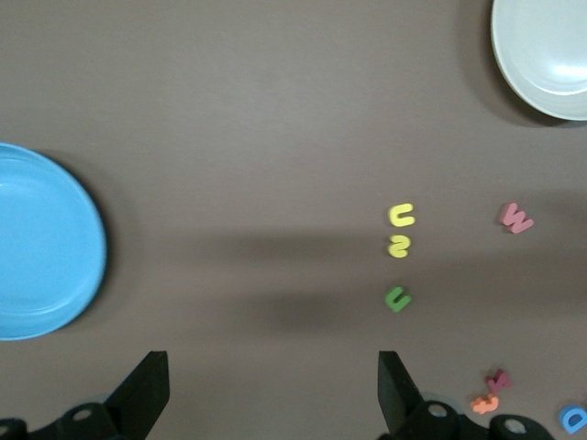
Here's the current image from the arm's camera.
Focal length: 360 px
* **Cam-frame fingertip up/down to face the blue plate near 51,229:** up
* **L/R offset from the gripper to the blue plate near 51,229 (centimetres; positive means left):** 24.3
* **the blue plate near 51,229 approach depth from the jaw tips (centimetres):** 20.4
